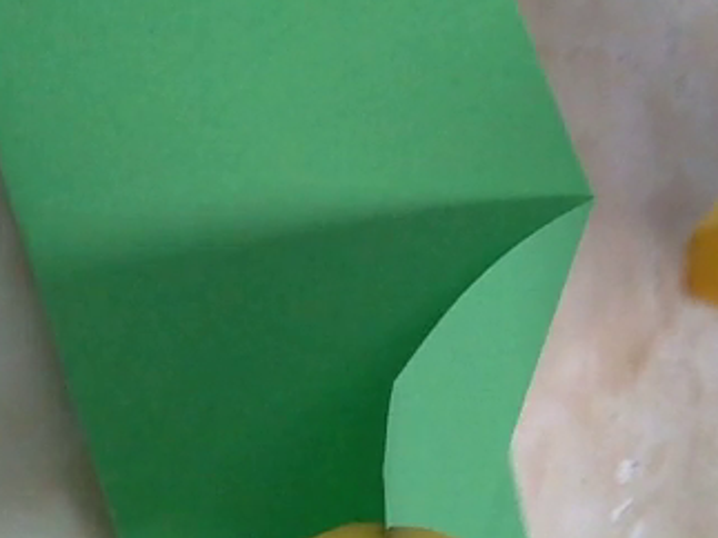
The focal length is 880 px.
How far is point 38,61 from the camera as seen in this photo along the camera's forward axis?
0.411 ft

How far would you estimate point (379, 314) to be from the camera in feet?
0.470

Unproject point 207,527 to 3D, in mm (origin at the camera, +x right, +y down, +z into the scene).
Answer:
(-23, 39, 132)

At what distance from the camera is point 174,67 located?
0.441 ft

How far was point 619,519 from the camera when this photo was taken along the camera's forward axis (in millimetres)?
219

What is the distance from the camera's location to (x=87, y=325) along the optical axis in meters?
0.127

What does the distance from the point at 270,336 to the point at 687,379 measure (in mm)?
161

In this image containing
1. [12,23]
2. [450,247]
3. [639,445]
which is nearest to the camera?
[12,23]

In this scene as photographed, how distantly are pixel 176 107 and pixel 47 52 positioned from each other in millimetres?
20

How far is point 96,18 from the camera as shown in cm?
13.0

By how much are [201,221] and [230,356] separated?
0.021 meters

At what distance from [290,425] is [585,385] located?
0.103 m

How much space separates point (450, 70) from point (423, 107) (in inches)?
0.42

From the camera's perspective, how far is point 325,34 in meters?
0.148

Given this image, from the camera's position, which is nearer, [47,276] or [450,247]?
[47,276]

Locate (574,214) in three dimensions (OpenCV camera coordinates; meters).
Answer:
(0.040, -0.010, 0.163)

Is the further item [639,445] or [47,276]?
[639,445]

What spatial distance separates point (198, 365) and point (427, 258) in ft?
0.139

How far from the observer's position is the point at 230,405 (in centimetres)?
13.4

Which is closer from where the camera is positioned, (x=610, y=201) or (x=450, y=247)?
(x=450, y=247)

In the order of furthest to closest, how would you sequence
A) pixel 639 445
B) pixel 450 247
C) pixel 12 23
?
1. pixel 639 445
2. pixel 450 247
3. pixel 12 23

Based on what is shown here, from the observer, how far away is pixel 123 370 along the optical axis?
128 millimetres

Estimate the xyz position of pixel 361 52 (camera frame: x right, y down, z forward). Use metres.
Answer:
(0.000, -0.038, 0.151)
